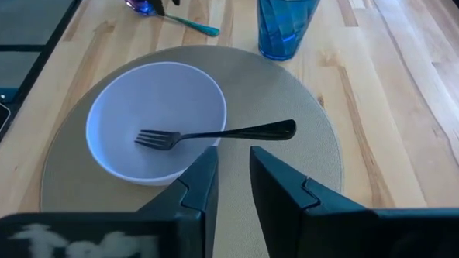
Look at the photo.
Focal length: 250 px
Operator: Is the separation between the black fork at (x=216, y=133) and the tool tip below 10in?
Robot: Yes.
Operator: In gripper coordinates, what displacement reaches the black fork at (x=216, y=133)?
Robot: Left by 0.4in, down by 2.0in, forward by 5.3in.
